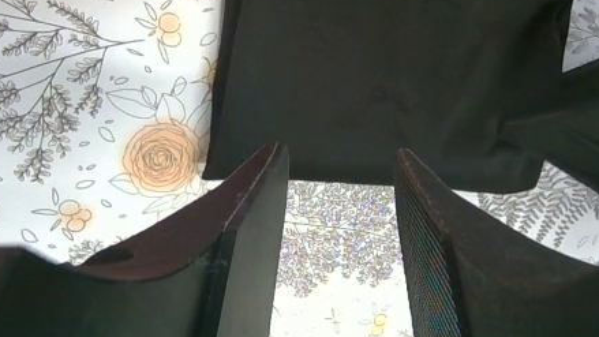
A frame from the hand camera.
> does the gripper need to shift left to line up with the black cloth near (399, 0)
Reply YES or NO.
NO
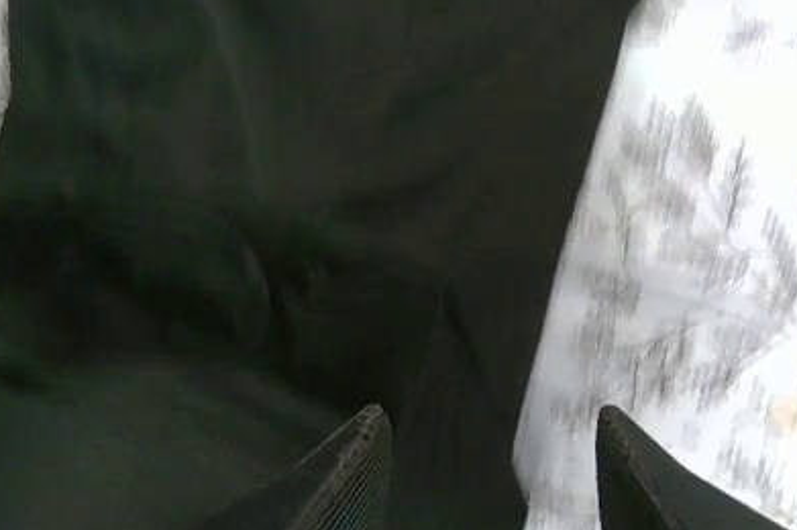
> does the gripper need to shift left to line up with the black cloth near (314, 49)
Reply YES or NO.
YES
